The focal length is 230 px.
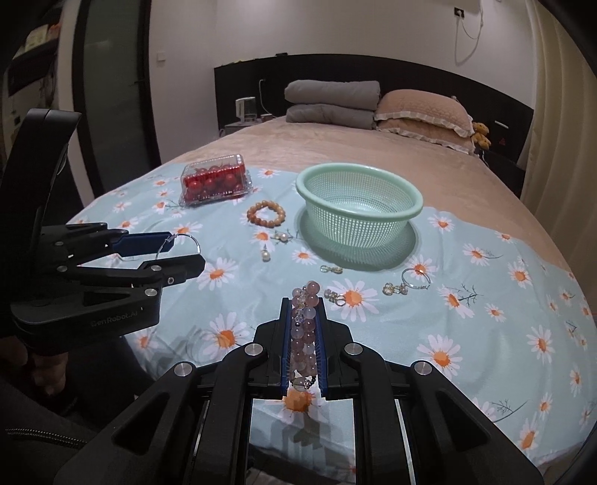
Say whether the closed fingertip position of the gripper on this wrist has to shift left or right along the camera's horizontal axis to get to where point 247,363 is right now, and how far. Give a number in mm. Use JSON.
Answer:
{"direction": "left", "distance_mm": 17}

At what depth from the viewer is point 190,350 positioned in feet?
0.751

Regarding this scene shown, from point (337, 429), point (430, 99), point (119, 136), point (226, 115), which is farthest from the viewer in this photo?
point (226, 115)

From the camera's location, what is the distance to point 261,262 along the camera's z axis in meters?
0.322

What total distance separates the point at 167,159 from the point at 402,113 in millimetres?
1945

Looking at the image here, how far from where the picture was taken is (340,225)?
313 millimetres

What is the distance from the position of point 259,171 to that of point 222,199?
15.8cm

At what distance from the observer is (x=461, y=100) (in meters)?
1.141

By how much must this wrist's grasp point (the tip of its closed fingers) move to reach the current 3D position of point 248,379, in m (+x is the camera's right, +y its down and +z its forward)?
(-0.016, 0.004, -0.067)

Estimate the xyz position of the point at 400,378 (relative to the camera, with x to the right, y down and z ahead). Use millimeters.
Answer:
(33, 42, 60)

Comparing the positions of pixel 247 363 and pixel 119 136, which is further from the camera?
pixel 119 136

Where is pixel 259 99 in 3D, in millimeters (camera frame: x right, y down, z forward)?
(-363, -1394, 1813)

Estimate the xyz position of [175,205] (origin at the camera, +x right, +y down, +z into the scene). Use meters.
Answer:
(-0.280, -0.099, 0.470)

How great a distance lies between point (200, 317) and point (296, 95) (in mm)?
1552

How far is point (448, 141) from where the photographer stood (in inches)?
43.55

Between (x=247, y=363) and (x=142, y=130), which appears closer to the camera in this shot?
(x=247, y=363)

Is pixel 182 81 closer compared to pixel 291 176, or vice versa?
pixel 291 176

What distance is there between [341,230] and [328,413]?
23.4 cm

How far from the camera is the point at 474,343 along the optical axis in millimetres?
200

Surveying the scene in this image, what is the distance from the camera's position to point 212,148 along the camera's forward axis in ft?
2.905

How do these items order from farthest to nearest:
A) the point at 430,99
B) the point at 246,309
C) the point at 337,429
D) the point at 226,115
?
the point at 226,115 → the point at 430,99 → the point at 246,309 → the point at 337,429

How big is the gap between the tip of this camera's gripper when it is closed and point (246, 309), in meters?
0.150

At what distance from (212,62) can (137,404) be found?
273.9cm

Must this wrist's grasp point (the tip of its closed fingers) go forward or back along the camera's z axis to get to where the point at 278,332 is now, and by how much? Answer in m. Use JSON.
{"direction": "back", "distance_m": 0.044}

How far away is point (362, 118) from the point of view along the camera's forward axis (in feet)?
4.160

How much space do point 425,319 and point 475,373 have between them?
0.323 ft

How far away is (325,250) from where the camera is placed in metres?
0.350
